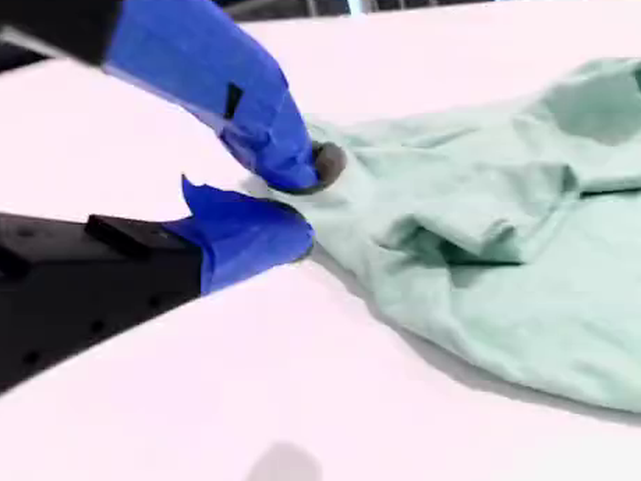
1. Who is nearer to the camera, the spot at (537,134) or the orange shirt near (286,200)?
can't see any orange shirt
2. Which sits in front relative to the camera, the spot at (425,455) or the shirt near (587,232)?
spot at (425,455)
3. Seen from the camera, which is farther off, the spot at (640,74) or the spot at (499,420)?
spot at (640,74)
